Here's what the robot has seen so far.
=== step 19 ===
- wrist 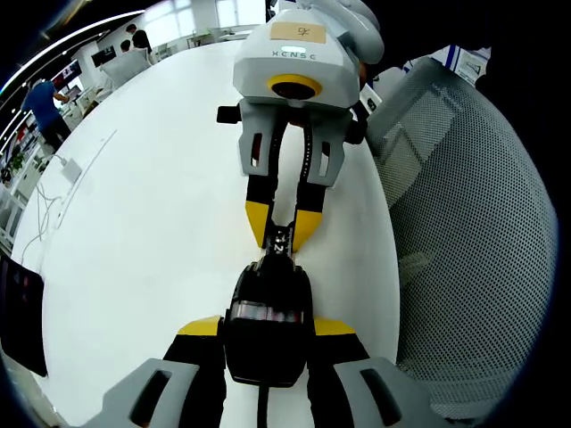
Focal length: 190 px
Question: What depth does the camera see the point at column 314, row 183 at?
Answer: Looking through the camera, the point at column 314, row 183 is about 14.9 centimeters away.

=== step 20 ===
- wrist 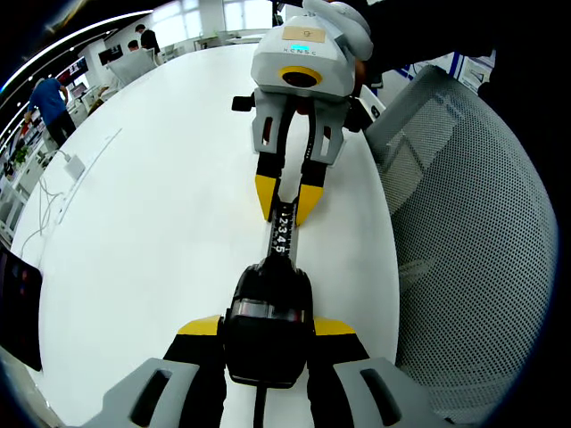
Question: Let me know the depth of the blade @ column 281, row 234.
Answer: From the viewpoint of this photo, the blade @ column 281, row 234 is 18.8 centimeters away.

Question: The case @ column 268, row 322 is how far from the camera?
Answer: Seen from the camera, the case @ column 268, row 322 lies at a depth of 7.6 centimeters.

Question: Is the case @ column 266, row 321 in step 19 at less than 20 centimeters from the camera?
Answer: yes

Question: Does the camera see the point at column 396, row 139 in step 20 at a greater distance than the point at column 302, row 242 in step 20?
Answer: yes

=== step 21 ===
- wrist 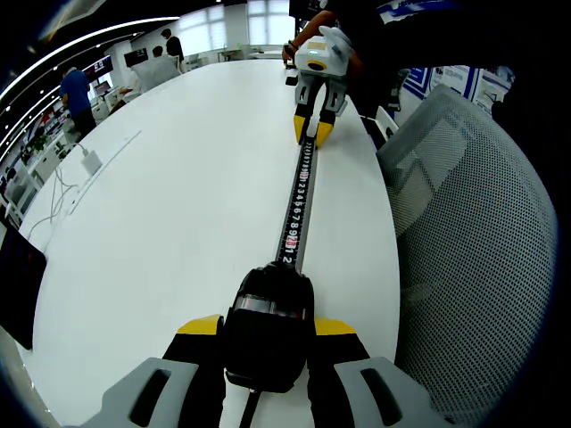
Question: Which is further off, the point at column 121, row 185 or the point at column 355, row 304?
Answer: Between the point at column 121, row 185 and the point at column 355, row 304, the greater distance from the camera belongs to the point at column 121, row 185.

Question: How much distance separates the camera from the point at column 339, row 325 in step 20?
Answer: In camera coordinates, the point at column 339, row 325 in step 20 has a depth of 8.8 centimeters.

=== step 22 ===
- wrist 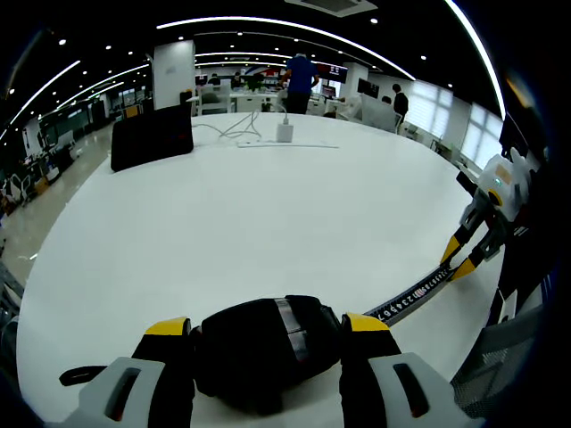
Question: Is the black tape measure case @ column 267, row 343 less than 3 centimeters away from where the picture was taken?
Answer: no

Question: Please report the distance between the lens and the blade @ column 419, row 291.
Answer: The camera sees the blade @ column 419, row 291 at a depth of 15.8 centimeters.

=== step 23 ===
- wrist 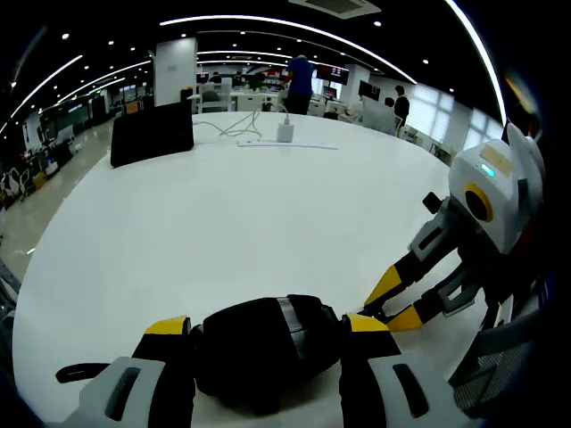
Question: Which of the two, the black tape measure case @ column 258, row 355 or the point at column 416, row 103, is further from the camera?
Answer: Of the black tape measure case @ column 258, row 355 and the point at column 416, row 103, the one with the larger depth is the point at column 416, row 103.

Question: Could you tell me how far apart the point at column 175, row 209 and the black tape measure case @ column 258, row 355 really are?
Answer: The estimated distance from the black tape measure case @ column 258, row 355 to the point at column 175, row 209 is 23.4 centimeters.

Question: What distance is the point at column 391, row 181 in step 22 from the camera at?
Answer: From where the picture was taken, the point at column 391, row 181 in step 22 is about 38.8 centimeters away.

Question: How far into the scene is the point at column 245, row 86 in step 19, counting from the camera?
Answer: The distance from the camera to the point at column 245, row 86 in step 19 is 9.1 centimeters.

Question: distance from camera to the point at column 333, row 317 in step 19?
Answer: The point at column 333, row 317 in step 19 is at a depth of 15.1 centimeters.

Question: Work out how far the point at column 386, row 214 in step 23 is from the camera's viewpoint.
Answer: The point at column 386, row 214 in step 23 is at a depth of 28.7 centimeters.

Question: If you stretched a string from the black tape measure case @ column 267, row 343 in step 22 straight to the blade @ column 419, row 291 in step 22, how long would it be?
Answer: The distance from the black tape measure case @ column 267, row 343 in step 22 to the blade @ column 419, row 291 in step 22 is 19.4 centimeters.

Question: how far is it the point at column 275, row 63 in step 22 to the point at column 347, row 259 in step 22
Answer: Going straight from the point at column 275, row 63 in step 22 to the point at column 347, row 259 in step 22 covers 689.5 centimeters.

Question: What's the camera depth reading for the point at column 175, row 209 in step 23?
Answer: From where the picture was taken, the point at column 175, row 209 in step 23 is about 23.9 centimeters away.

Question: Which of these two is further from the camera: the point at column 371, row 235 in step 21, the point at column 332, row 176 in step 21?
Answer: Measured from the camera, the farther of the point at column 371, row 235 in step 21 and the point at column 332, row 176 in step 21 is the point at column 332, row 176 in step 21.

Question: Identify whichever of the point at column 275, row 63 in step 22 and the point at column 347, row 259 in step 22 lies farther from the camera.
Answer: Of the point at column 275, row 63 in step 22 and the point at column 347, row 259 in step 22, the one with the larger depth is the point at column 275, row 63 in step 22.

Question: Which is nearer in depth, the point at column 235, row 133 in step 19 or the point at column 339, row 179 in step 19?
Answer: Between the point at column 235, row 133 in step 19 and the point at column 339, row 179 in step 19, the lens is nearest to the point at column 339, row 179 in step 19.

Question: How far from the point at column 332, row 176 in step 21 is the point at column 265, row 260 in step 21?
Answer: A string stretched from the point at column 265, row 260 in step 21 to the point at column 332, row 176 in step 21 would measure 15.4 centimeters.

